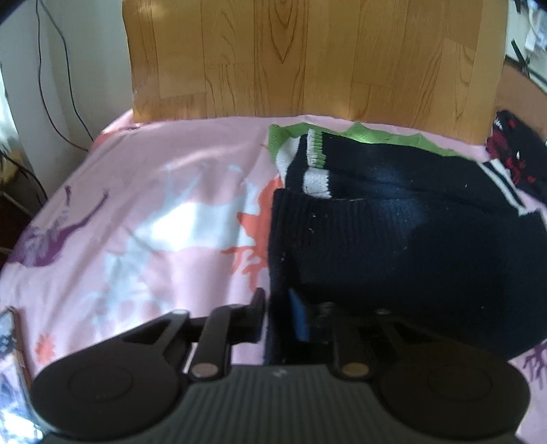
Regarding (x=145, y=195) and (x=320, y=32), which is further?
(x=320, y=32)

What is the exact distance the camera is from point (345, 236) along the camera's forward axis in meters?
0.193

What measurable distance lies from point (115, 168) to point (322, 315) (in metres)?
0.329

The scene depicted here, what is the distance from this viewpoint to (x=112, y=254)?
0.188 m

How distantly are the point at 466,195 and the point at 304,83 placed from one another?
32.1 centimetres

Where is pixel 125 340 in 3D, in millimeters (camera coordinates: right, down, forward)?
(-54, 37, 71)

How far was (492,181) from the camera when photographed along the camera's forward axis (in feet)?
0.885

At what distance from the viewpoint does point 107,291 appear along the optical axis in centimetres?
16.4

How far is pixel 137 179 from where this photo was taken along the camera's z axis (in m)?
0.265

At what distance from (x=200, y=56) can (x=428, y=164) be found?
1.293 ft

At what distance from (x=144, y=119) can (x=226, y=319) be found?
1.499ft

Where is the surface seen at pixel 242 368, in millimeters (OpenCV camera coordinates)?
(-10, 36, 62)

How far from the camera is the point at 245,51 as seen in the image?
34.3 cm

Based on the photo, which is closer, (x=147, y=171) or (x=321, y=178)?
(x=321, y=178)

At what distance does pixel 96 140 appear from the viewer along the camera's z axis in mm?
374

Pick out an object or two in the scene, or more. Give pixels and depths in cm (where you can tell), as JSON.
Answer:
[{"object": "navy knit garment", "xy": [393, 239]}, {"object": "wood-grain panel", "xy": [308, 58], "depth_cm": 35.7}]

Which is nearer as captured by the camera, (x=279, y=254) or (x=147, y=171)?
(x=279, y=254)

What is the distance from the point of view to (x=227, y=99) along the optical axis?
0.402m
